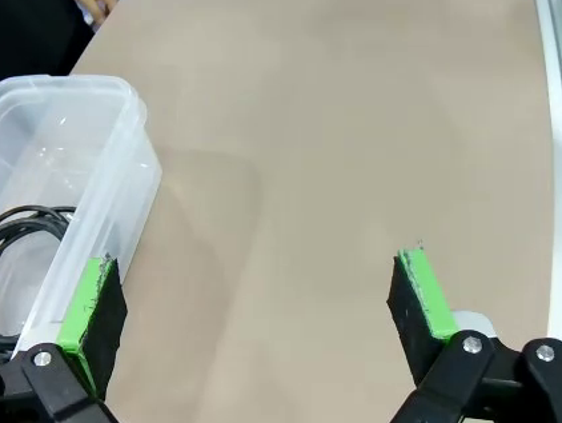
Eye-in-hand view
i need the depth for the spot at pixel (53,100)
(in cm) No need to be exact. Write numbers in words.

Forty-four centimetres

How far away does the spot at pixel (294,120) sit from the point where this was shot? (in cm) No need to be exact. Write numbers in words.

Forty-nine centimetres

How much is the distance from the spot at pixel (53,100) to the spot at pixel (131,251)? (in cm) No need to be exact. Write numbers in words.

Seventeen centimetres

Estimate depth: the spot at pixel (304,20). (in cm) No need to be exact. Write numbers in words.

Fifty-six centimetres

